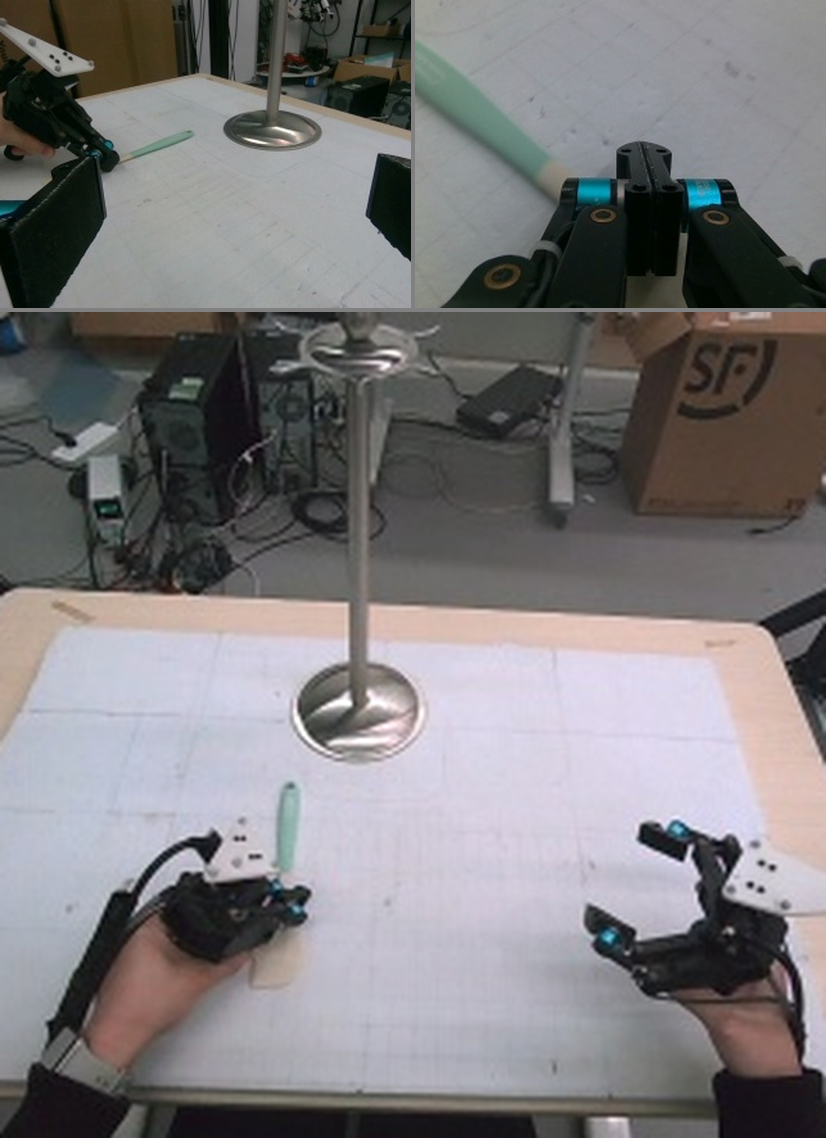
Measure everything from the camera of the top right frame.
How far is point 655,65 to the spatula handle at 461,103? -> 9.0 centimetres.
Is point 535,26 or the spatula handle at 461,103 the nearer one? -> The spatula handle at 461,103.
Point 460,0 is less than 40 centimetres from camera, true? -> Yep.
Which of point 647,286 or point 525,71 is the shorter distance from the camera? -> Point 647,286.
Does point 655,65 appear closer to the camera than point 482,258 in this picture? -> Nope.
Give the depth of point 524,50 relative to the camera. -> 14.6 centimetres.
How far are point 460,0 and point 525,71 from each other? -> 6.6 centimetres.
